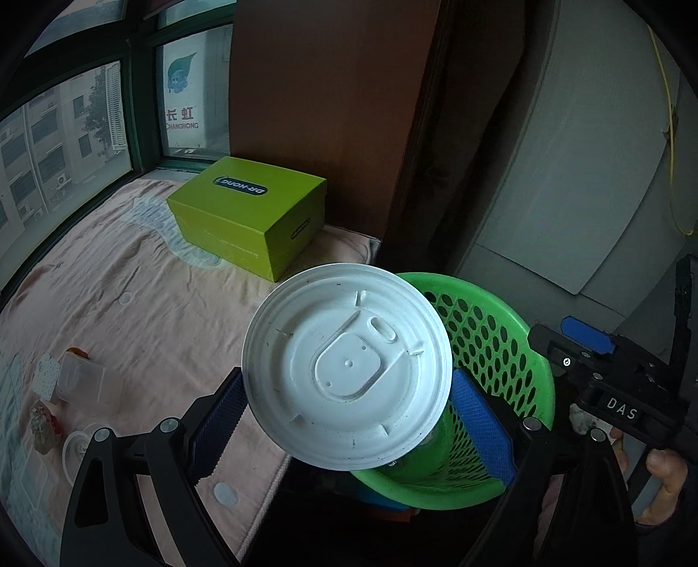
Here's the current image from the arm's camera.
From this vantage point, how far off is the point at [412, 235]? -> The camera is 30.3 inches from the point at [412, 235].
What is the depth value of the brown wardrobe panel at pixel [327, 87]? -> 11.0 inches from the camera.
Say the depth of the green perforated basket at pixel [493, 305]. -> Approximately 12.2 inches.
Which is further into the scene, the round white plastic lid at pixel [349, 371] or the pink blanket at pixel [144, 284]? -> My answer is the pink blanket.
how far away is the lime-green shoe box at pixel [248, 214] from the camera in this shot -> It's 11.6 inches away.
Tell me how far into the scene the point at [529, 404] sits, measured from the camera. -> About 9.4 inches from the camera.
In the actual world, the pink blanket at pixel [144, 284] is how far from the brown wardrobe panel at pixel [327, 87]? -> Somewhere around 15.0 inches.
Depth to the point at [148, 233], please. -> Estimated at 15.1 inches.
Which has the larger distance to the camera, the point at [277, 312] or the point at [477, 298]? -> The point at [477, 298], it's more distant.
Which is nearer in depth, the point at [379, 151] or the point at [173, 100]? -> The point at [379, 151], I think.
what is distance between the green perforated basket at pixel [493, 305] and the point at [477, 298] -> It comes to 0.9 inches.
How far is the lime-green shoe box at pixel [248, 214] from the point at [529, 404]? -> Estimated: 15.7 inches.
